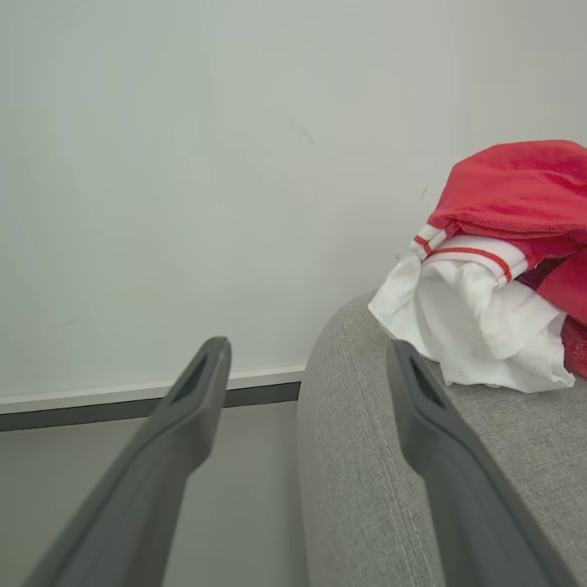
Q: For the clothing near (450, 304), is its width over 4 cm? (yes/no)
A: Yes.
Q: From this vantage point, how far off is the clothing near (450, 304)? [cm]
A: 21.6
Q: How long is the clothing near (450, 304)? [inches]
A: 4.1
